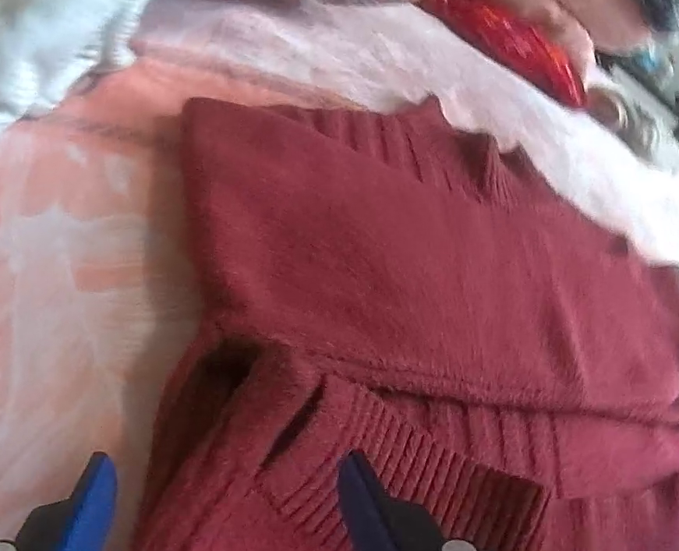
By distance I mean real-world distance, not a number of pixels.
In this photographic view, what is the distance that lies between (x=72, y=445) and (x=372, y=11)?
0.575 m

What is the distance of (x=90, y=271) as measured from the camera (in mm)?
206

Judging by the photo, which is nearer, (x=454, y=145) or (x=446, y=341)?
(x=446, y=341)

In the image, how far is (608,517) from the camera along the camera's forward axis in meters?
0.241

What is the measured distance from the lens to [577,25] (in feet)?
2.196

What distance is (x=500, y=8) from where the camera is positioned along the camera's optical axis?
646mm

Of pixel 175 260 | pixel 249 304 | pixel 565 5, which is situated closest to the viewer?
pixel 249 304

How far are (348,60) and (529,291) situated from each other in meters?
0.263

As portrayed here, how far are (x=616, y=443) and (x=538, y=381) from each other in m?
0.093

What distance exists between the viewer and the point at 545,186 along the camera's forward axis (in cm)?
40.5

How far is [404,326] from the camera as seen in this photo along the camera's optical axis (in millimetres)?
240

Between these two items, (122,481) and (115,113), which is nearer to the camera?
(122,481)

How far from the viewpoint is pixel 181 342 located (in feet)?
0.670

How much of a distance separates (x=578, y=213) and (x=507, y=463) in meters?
0.277

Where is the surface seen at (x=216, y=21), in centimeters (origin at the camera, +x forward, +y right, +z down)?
(38.2, -9.7, -23.4)

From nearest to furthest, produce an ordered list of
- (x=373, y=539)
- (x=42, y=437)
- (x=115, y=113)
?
(x=373, y=539) → (x=42, y=437) → (x=115, y=113)

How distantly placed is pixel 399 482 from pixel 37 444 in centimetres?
15.2

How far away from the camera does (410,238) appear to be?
0.916 feet

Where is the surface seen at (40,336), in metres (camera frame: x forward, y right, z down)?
(0.178, -0.130, 0.025)

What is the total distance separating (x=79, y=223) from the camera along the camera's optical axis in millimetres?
220

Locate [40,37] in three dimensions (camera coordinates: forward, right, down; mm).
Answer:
(197, -149, -135)

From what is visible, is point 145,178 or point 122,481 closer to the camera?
point 122,481

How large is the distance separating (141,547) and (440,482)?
0.127 meters
